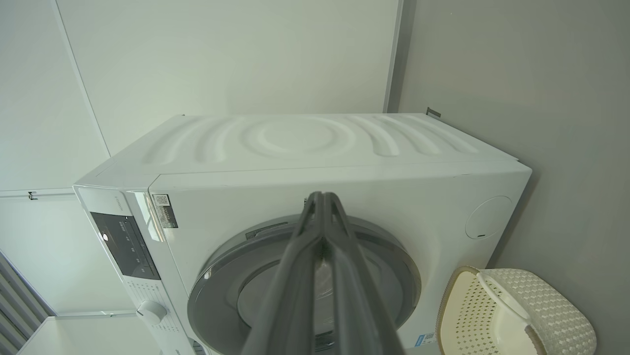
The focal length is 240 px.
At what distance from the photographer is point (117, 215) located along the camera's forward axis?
359 millimetres

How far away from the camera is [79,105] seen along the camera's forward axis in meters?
0.827

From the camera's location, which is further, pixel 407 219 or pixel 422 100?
pixel 422 100

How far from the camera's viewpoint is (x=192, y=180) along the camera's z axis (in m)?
0.367

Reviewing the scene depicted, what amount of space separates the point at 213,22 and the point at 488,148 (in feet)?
2.815

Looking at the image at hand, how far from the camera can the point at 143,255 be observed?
1.292 ft

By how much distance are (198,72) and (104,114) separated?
0.366 meters

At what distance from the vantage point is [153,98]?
0.843 metres

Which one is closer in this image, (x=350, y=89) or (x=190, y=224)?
(x=190, y=224)

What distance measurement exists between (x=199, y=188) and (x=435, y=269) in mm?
483

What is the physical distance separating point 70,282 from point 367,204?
1.576 m

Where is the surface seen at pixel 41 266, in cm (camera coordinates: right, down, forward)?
(-129.1, 43.4, 109.5)

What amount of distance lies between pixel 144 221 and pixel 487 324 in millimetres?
701

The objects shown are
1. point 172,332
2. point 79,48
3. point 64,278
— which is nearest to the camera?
point 172,332

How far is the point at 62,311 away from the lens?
4.057ft

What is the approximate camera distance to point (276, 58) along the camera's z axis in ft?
2.733

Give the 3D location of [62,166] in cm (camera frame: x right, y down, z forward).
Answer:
(-96.5, -3.4, 90.8)

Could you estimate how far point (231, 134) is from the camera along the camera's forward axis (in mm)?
548

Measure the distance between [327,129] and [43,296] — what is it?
1708 mm

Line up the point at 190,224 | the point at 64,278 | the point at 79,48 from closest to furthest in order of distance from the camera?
the point at 190,224 → the point at 79,48 → the point at 64,278

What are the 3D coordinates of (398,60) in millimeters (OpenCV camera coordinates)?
(320, -424, 894)

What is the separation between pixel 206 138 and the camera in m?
0.524

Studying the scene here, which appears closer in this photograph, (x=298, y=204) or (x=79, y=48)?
(x=298, y=204)
